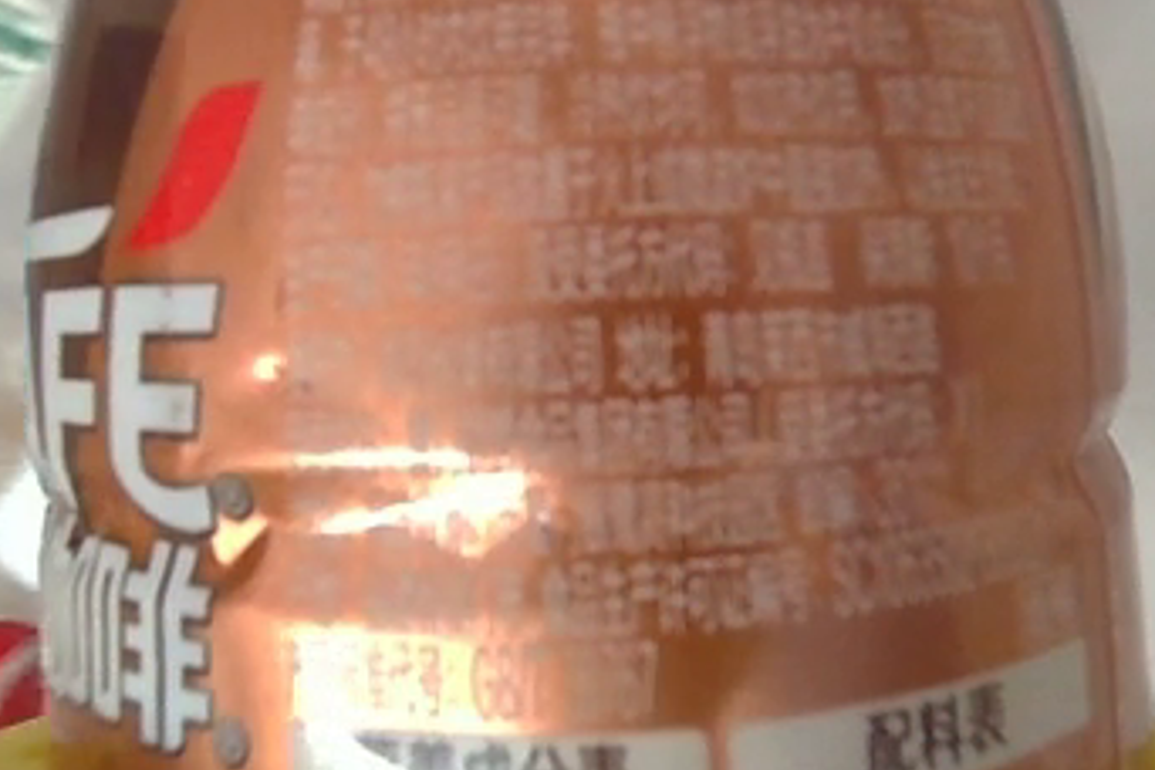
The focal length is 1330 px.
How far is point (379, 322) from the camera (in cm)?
4.6
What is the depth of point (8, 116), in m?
0.241
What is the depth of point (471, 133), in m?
0.047
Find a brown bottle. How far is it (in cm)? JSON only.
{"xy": [596, 619], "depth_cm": 4.3}
